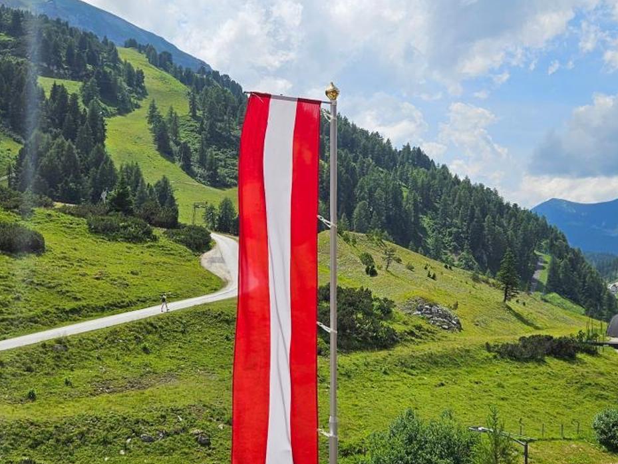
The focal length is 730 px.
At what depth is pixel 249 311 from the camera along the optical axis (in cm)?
1394

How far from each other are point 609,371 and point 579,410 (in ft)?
36.7

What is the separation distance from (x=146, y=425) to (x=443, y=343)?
34.6m

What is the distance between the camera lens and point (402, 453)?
3739 cm

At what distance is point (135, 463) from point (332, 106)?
90.1ft

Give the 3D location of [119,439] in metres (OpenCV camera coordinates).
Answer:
(-9.94, 10.87, 38.19)

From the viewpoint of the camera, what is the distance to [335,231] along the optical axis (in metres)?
14.0

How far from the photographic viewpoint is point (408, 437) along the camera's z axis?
38489mm

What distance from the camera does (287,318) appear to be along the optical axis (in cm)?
1404

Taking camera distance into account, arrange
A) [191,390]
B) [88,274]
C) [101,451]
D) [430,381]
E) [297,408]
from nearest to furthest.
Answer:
[297,408], [101,451], [191,390], [430,381], [88,274]

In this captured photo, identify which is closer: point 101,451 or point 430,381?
point 101,451

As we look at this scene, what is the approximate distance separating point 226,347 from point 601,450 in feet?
91.9

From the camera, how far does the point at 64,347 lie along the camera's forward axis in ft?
161

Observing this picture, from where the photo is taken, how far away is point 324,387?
5139 centimetres

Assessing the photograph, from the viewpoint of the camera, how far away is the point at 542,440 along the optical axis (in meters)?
47.9

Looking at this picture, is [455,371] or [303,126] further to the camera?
[455,371]

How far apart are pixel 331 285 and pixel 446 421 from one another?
31.1 meters

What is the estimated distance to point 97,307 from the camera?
196 feet

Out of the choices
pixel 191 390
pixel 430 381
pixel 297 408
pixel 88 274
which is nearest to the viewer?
pixel 297 408

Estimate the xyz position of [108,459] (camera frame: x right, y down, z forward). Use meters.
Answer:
(-10.00, 11.35, 36.37)

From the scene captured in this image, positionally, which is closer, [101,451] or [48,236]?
[101,451]

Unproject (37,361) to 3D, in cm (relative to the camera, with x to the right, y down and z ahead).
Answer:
(-1712, 820, 4603)

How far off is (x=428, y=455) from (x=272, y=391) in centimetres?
2536
